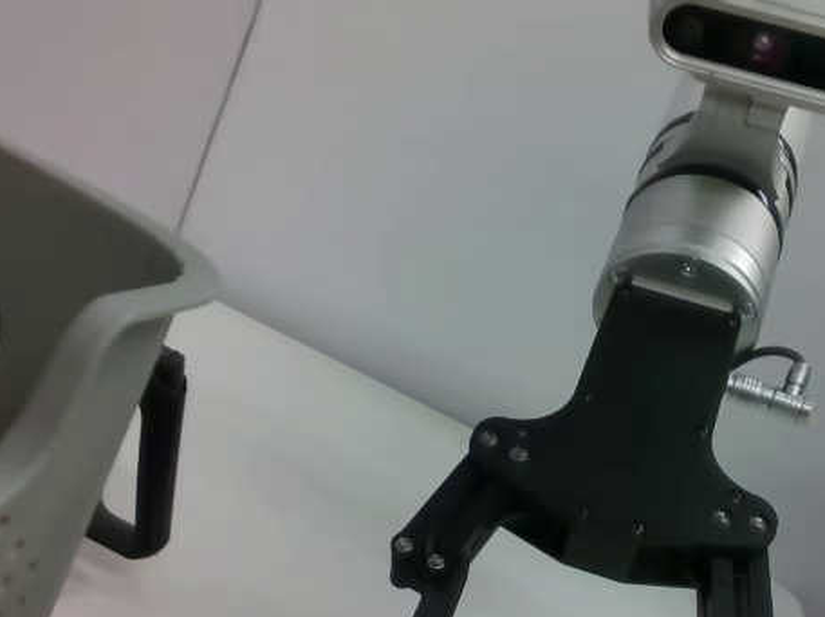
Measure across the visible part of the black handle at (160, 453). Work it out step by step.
Real size: about 7.8 cm
Opposite edges: (119, 555), (187, 390)
Apparent size = sqrt((187 - 119)^2 + (555 - 390)^2) = 178 px
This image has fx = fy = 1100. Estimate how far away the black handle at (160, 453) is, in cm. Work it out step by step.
Depth = focal length * real size / apparent size = 1100 * 7.8 / 178 = 48.2 cm
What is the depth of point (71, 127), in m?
0.874
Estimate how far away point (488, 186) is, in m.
0.834
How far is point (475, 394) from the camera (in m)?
0.882
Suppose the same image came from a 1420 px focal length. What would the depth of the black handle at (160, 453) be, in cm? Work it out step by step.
Depth = focal length * real size / apparent size = 1420 * 7.8 / 178 = 62.2 cm
